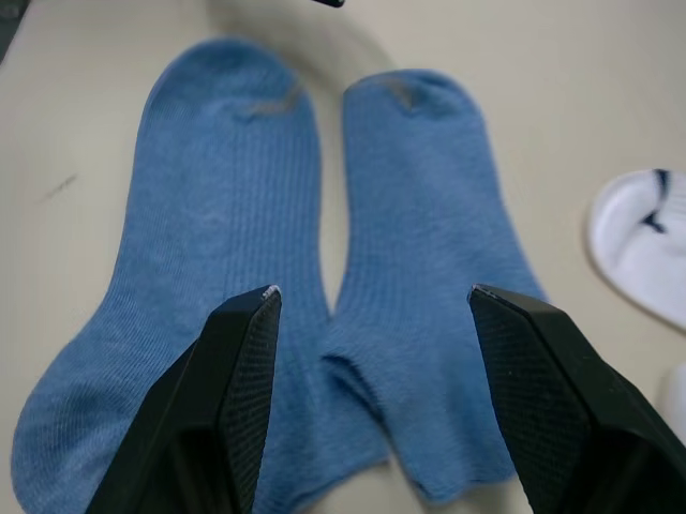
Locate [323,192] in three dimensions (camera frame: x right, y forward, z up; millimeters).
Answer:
(-7, 182, 28)

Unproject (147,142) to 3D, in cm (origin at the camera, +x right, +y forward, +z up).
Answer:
(-8.0, 17.3, 4.8)

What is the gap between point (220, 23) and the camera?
0.239m

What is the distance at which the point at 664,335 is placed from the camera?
0.176 metres

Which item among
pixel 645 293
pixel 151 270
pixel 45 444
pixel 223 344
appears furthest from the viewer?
pixel 645 293

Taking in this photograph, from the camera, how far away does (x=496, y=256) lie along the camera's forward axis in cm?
16.8

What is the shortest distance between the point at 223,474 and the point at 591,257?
189 mm

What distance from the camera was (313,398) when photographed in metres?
0.126

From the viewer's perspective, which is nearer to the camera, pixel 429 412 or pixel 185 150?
pixel 429 412

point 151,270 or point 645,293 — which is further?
point 645,293

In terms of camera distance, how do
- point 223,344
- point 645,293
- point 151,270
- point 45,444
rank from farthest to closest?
point 645,293, point 151,270, point 45,444, point 223,344

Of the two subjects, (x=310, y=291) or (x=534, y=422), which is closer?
(x=534, y=422)

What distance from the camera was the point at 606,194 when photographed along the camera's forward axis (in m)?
0.214

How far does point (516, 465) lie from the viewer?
3.11 inches

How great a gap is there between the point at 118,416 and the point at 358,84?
190mm

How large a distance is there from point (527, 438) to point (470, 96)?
194 millimetres

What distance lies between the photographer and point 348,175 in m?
0.185

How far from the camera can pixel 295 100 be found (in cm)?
20.1

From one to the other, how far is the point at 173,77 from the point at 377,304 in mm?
138

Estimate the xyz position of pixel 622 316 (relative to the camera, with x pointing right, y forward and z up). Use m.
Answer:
(0.121, 0.177, -0.025)

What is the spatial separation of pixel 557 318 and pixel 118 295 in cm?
12.6

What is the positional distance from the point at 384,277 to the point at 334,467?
66 mm

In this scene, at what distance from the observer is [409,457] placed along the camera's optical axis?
12.3 centimetres
